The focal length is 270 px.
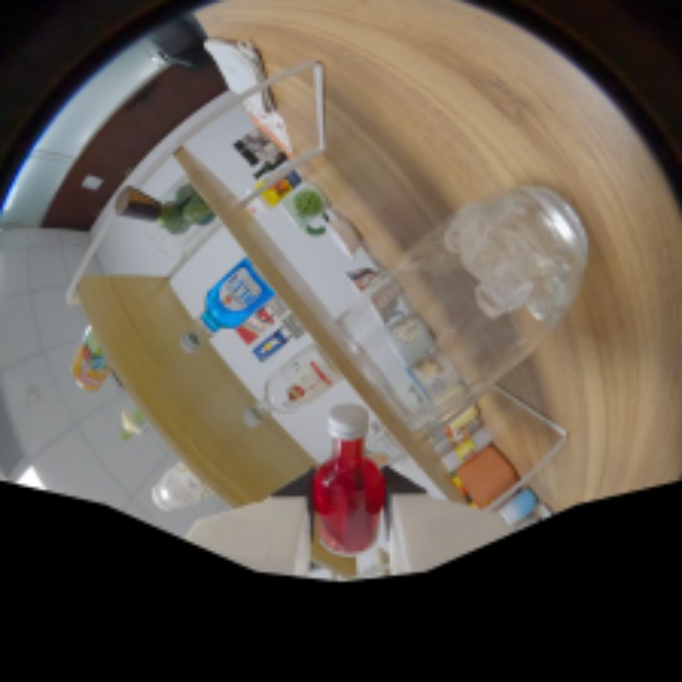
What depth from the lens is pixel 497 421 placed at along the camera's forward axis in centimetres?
51.4

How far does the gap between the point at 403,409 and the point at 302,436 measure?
7.535 feet

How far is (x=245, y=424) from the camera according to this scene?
1.031 feet

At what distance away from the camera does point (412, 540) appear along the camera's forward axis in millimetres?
62

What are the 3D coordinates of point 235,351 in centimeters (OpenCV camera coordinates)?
(-85.6, 7.2, 205.2)

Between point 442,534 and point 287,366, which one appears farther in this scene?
point 287,366

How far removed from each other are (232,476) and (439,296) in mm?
252

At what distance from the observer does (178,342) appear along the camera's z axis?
0.958ft

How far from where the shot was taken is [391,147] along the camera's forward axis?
19.4cm

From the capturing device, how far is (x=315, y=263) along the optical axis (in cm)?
193.4

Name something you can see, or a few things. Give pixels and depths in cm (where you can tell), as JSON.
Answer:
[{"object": "wooden tabletop", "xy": [458, 108]}, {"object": "small red bottle", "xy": [348, 494], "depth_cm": 9.9}]

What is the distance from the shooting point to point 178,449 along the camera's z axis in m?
0.190

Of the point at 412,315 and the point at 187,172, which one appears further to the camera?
the point at 187,172

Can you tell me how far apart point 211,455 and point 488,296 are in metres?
0.261

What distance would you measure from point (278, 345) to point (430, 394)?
2.027 metres

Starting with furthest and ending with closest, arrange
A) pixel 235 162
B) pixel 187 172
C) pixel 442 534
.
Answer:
pixel 235 162 > pixel 187 172 > pixel 442 534

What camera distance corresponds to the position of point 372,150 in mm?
226

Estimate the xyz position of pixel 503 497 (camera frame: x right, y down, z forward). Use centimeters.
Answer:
(18.2, 17.4, 21.6)
